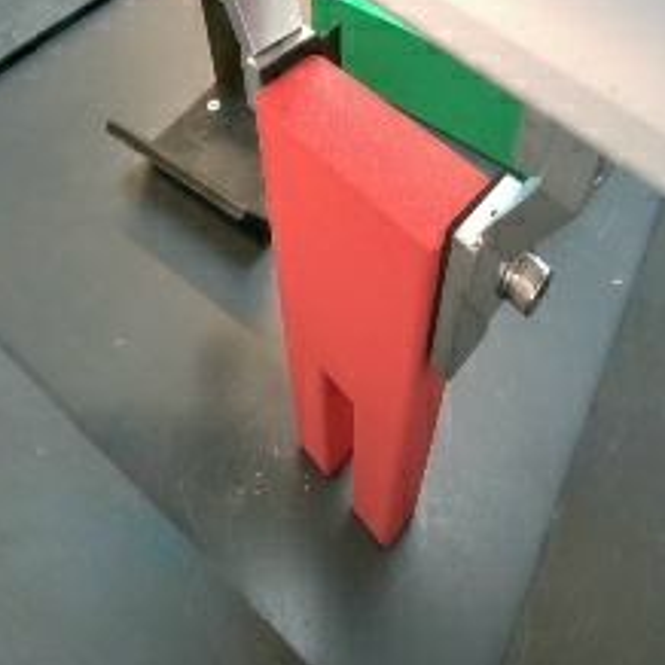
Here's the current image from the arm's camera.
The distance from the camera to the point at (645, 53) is 60 mm.
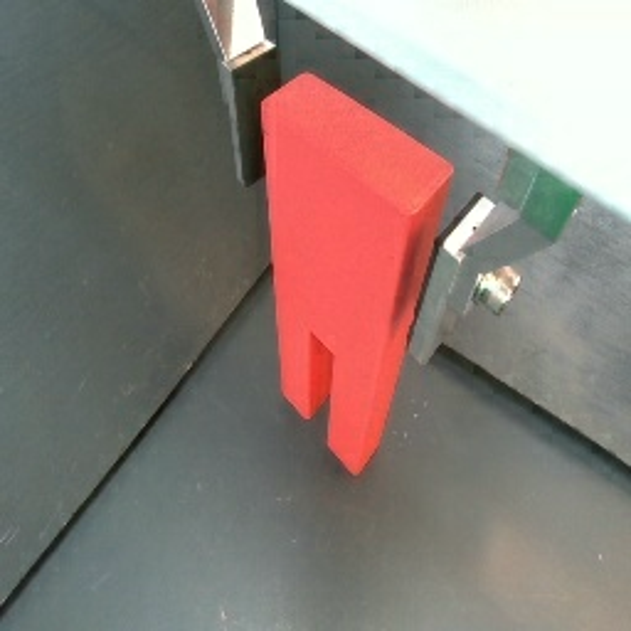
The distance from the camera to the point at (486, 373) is 259 mm.
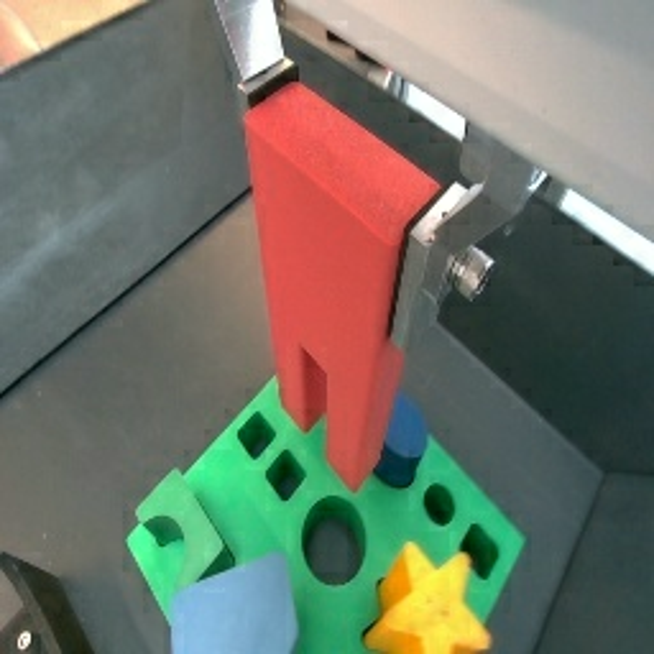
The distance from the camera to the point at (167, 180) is 508 mm.
